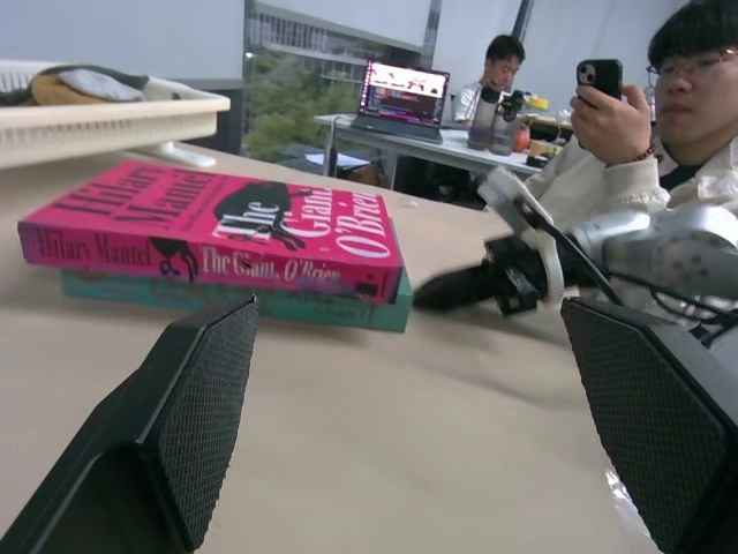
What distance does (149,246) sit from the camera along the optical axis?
0.902 ft

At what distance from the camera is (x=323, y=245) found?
0.307 metres

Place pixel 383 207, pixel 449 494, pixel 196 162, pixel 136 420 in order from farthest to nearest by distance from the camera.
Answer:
pixel 196 162, pixel 383 207, pixel 449 494, pixel 136 420

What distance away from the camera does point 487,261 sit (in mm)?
381

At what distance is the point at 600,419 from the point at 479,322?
28.7 centimetres

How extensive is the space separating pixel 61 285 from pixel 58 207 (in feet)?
0.211

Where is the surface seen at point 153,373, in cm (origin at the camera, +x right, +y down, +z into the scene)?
(-3.2, 1.4, 6.7)

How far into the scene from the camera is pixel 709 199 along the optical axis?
2.495 ft

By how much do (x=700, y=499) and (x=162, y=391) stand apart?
75 millimetres

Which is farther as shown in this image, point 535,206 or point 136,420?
point 535,206

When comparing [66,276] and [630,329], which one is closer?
[630,329]

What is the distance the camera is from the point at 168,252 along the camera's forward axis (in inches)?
10.92

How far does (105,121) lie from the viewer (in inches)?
16.66

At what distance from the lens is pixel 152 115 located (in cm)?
47.7

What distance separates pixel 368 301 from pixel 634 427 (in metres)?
0.233

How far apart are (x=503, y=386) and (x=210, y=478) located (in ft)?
0.843

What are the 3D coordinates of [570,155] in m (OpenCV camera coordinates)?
(0.425, -0.262, 0.958)

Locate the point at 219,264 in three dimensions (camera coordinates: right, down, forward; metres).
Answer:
(-0.093, -0.009, 0.285)

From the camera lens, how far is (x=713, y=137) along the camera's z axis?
0.786 meters

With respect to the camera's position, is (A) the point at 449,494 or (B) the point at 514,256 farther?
(B) the point at 514,256

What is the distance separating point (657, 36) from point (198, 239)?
892mm

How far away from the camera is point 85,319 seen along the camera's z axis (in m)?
0.293

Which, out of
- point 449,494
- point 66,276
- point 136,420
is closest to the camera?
point 136,420
